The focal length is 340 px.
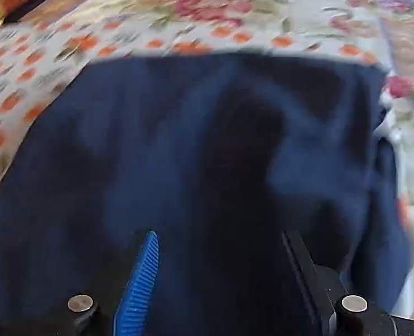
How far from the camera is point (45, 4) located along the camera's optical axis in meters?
1.023

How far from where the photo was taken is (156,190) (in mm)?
213

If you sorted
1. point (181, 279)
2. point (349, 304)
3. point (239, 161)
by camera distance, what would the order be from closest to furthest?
point (349, 304)
point (181, 279)
point (239, 161)

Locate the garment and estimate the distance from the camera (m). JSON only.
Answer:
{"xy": [198, 151], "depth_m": 0.231}

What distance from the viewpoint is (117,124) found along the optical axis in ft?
0.829

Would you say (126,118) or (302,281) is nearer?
(302,281)

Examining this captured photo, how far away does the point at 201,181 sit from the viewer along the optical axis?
0.707ft

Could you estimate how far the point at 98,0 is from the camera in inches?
40.78

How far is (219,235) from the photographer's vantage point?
18.9 centimetres

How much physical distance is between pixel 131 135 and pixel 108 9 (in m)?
0.925

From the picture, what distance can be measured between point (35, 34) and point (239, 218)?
1.371 feet

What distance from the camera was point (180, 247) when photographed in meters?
0.188

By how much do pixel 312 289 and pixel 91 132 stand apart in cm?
21.1

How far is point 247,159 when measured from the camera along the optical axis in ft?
0.707

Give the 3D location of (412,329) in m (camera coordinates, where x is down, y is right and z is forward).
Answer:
(0.039, 0.049, 0.067)

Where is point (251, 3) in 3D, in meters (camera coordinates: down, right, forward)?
(-0.533, 0.145, 1.042)

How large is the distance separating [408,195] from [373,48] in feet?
1.668
